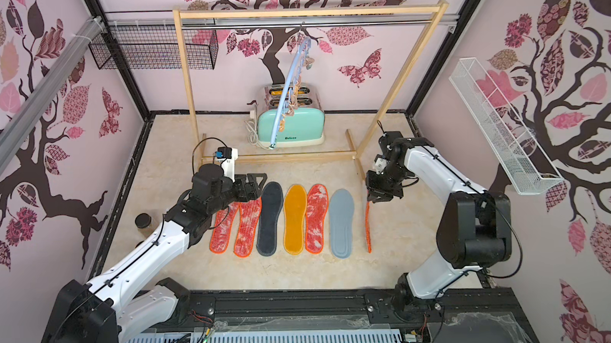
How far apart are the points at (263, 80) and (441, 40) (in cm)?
66.8
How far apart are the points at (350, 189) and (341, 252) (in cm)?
23.6
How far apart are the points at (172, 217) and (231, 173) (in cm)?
19.0
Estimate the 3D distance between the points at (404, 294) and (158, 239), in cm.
58.3
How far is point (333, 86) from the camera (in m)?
1.194
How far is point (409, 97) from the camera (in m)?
1.220
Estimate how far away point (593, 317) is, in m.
0.591
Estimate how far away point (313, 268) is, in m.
0.830
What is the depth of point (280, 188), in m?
0.996
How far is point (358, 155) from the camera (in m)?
1.055
